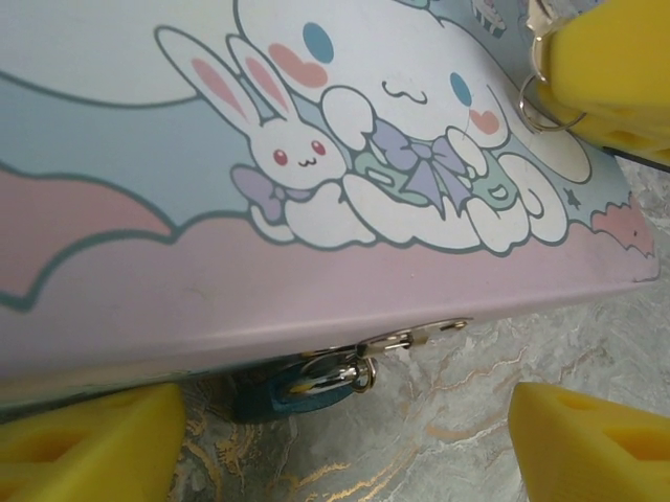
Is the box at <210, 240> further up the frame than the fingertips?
yes
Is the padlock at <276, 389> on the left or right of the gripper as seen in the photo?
left
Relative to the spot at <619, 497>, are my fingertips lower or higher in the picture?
higher
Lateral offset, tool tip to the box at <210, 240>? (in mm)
left by 15 mm
